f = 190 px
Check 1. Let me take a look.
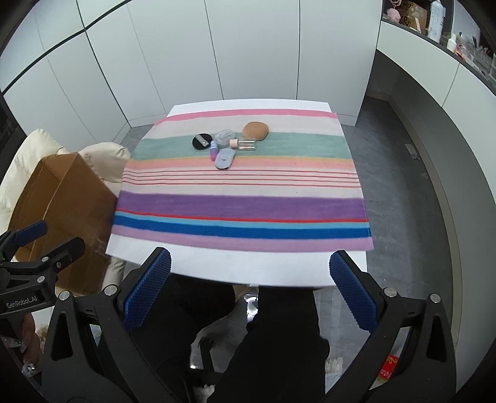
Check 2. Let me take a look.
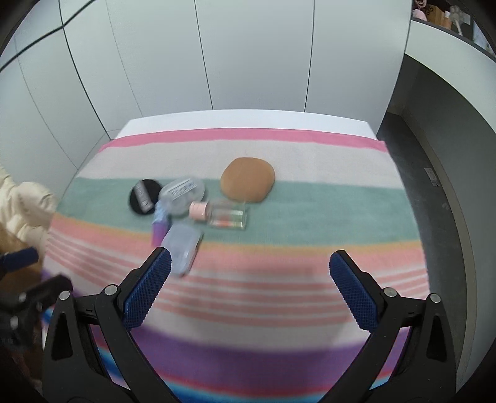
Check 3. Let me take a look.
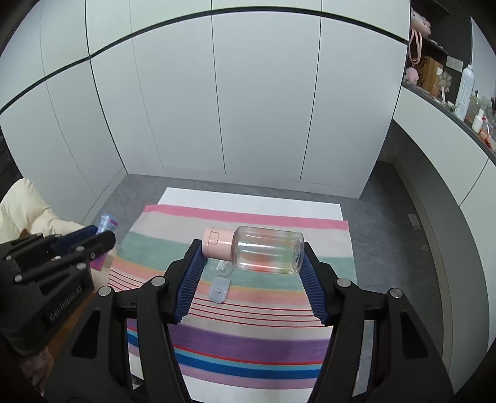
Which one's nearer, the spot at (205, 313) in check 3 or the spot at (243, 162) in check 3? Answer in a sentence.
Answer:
It looks like the spot at (205, 313) in check 3 is nearer.
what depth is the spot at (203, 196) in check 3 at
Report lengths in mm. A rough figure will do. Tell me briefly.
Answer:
Close to 554 millimeters.
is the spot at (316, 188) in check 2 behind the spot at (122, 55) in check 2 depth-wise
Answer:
No.
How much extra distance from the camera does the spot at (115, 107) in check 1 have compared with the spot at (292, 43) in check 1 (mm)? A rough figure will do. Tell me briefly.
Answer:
by 397 millimeters
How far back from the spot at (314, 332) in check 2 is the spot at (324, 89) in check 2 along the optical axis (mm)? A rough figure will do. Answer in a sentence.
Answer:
It's 584 millimeters deeper.
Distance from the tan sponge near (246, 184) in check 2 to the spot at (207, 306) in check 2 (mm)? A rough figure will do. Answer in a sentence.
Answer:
My estimate is 141 millimeters.
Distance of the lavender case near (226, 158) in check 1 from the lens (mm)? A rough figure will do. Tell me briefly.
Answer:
424 millimeters.
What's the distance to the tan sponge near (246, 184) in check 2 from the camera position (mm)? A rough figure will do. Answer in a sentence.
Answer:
That's 222 millimeters.
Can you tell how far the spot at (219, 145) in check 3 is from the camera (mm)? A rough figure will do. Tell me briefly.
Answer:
1056 millimeters.
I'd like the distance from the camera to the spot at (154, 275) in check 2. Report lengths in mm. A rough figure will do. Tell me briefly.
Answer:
Roughly 86 millimeters.
